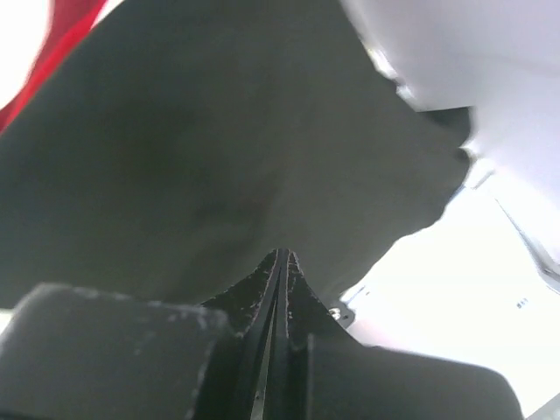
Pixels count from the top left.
Q: How far off is the surface at column 66, row 38 from whoever took this picture? Tell me briefly.
A: 23.0 cm or so.
Q: What distance is the surface at column 539, row 90 from the camera at? Tell me briefly.
A: 22.8 cm or so.
Q: Which object lies further away from the lens, the surface at column 311, row 193 or the black t-shirt at column 220, row 149? Answer in a sentence.
A: The surface at column 311, row 193 is more distant.
Q: Please give distance of the surface at column 400, row 101 from the black t-shirt at column 220, row 149. Tell me briefly.
A: 19.2 cm or so.
Q: Estimate how far from the lens the surface at column 400, row 101 is. Answer in a sentence.
A: Its depth is about 34.7 cm.
Q: Depth difference? the surface at column 356, row 144 vs. the surface at column 88, row 247. Tell me briefly.
A: 9.3 cm.
Q: what is distance of the surface at column 104, row 255 to the camera
Answer in a sentence.
A: It's about 26.3 cm away.
Q: What is the direct line distance between the surface at column 88, row 247 and the surface at column 66, row 38? Tell me briefly.
A: Approximately 14.7 cm.
